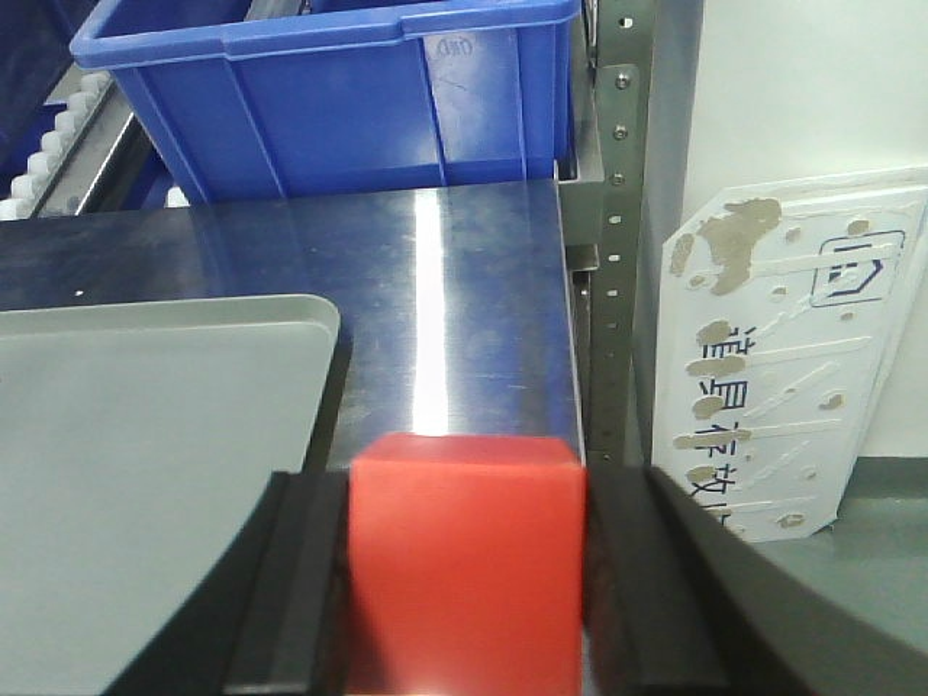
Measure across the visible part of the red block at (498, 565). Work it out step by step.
Physical size: about 3.1 cm
Edge pixels: (349, 564), (580, 567)
Size in the image = sqrt((580 - 349)^2 + (567 - 564)^2) = 231 px
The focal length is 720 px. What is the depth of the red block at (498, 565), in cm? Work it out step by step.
Distance = focal length * physical size / size in the image = 720 * 3.1 / 231 = 9.7 cm
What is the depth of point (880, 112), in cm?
77.2
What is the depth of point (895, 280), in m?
0.883
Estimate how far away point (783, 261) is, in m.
0.855
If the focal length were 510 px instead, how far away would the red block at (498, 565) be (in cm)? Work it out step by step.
Distance = focal length * physical size / size in the image = 510 * 3.1 / 231 = 6.8 cm
